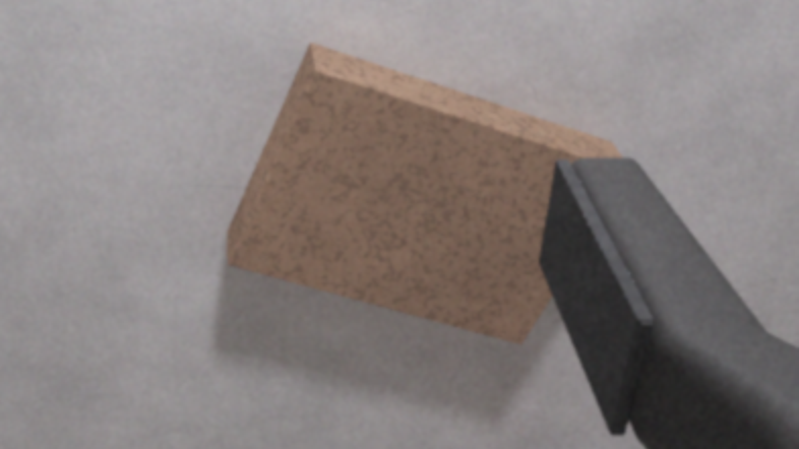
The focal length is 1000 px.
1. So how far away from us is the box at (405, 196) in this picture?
39.3cm
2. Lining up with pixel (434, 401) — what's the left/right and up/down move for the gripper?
right: 9.8cm, down: 29.7cm
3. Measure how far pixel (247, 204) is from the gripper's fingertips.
29.7cm
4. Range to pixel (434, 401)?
47.9cm
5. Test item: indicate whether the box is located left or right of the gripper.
right
